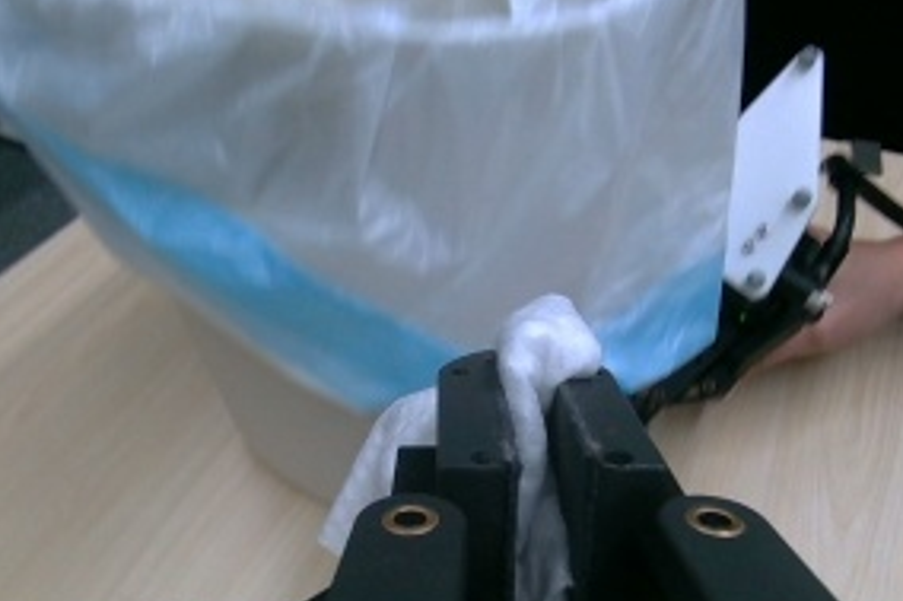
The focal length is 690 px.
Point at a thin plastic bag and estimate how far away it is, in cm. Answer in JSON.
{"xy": [379, 157], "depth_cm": 15.1}
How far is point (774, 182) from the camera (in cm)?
25.3
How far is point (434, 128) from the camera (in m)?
0.147
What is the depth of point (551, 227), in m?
0.164
